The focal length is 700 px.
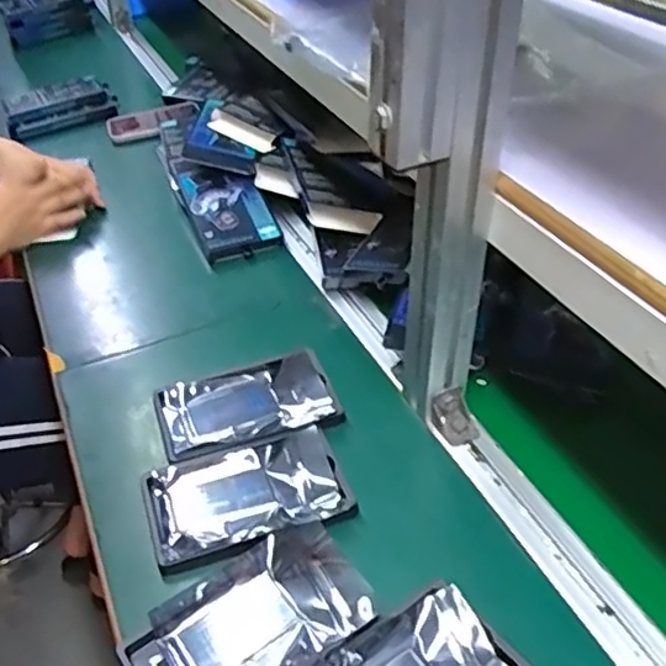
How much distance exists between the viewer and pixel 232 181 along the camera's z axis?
87.2cm

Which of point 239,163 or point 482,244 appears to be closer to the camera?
point 482,244

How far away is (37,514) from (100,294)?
0.744 m

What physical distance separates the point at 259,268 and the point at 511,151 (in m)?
0.363

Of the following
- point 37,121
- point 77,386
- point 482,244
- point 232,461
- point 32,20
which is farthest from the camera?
point 32,20

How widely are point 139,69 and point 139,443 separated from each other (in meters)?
1.072

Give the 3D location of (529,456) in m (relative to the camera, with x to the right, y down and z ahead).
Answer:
(0.180, 0.115, 0.673)

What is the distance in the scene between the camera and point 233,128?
35.18 inches

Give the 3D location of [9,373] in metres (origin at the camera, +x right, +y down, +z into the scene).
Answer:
(-0.463, 0.057, 0.963)

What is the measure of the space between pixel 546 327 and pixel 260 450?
0.296 m

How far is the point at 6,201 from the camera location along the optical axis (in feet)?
2.608

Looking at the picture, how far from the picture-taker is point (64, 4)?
1.359m

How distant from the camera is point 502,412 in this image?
67.1 centimetres

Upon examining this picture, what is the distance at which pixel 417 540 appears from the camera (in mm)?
601

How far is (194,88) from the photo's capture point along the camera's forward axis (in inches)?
44.00

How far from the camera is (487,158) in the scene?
48.5 cm

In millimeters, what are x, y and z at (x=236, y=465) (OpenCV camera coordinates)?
(-82, 112, 583)

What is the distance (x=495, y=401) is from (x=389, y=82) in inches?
13.45

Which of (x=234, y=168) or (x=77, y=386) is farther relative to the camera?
(x=234, y=168)

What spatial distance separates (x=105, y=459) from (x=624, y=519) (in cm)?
46.4

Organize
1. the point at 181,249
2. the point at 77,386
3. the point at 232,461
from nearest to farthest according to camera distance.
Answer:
the point at 232,461, the point at 77,386, the point at 181,249

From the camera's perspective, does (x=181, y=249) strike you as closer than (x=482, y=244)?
No

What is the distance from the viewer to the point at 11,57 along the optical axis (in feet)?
4.475
